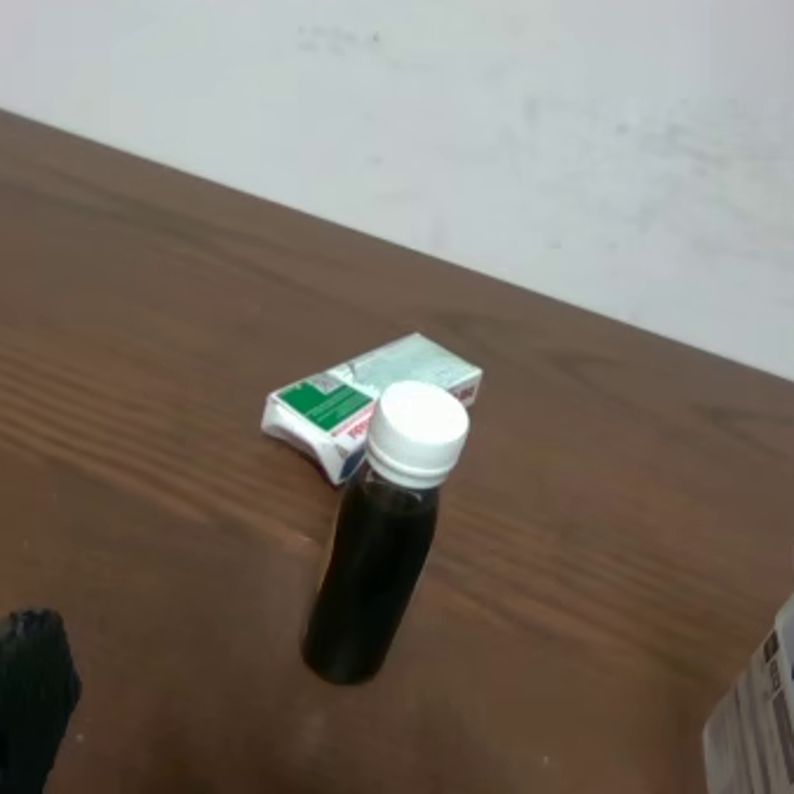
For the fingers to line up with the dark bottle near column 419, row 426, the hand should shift 0.1 centimeters right.
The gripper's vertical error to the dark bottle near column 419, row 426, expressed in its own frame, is 4.3 centimeters down.
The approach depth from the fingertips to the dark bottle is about 12.9 centimeters.
